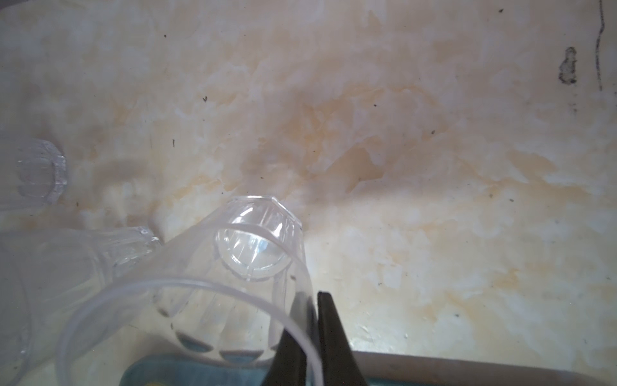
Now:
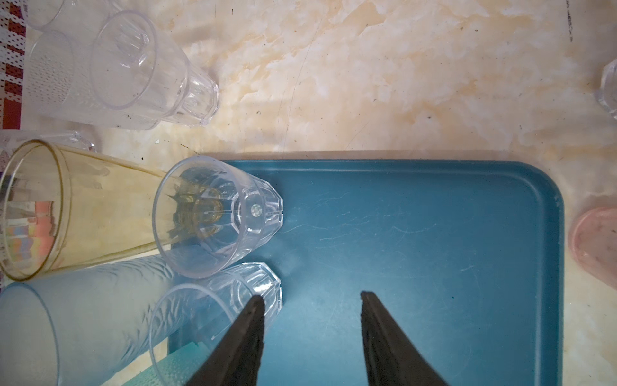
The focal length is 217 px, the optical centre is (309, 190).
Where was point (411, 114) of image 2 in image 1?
[432, 309]
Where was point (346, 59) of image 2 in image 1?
[336, 224]
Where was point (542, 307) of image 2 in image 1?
out of view
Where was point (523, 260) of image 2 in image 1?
out of view
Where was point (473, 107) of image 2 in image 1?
[516, 307]
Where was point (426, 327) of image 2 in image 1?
out of view
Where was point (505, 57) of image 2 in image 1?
[554, 240]
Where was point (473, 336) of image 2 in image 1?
out of view
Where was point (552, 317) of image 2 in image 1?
out of view
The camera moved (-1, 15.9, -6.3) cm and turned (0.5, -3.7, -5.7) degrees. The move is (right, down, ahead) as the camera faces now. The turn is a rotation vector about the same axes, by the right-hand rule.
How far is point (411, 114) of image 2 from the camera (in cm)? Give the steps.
Same point in image 1: (432, 309)
Lens distortion: small, but non-square pixels can throw off triangulation
Depth: about 21.2 cm
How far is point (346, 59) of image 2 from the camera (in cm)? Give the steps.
Same point in image 1: (336, 224)
Lens distortion: small, but non-square pixels can throw off triangulation
Depth: about 23.1 cm
